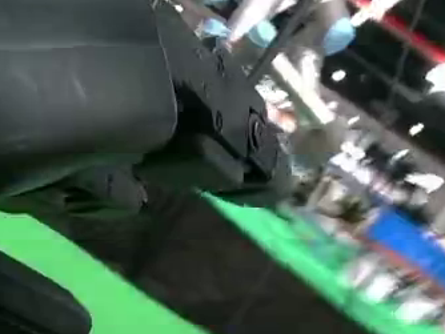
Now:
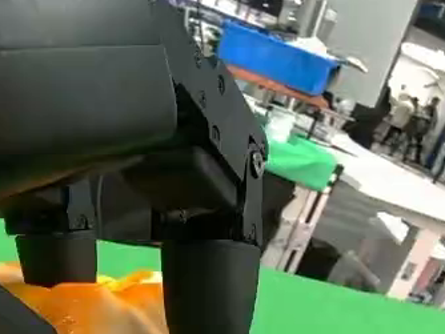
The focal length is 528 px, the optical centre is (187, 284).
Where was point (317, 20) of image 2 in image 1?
out of view
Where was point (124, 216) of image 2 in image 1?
out of view
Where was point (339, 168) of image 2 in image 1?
out of view
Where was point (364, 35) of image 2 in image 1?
out of view
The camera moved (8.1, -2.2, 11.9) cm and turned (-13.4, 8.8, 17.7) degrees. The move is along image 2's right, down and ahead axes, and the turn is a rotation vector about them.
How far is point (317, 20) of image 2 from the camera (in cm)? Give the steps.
Same point in image 1: out of view, so can't triangulate
Depth by eye ≈ 145.7 cm
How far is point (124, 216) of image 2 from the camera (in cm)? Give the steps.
Same point in image 1: out of view, so can't triangulate
Depth by eye ≈ 98.7 cm
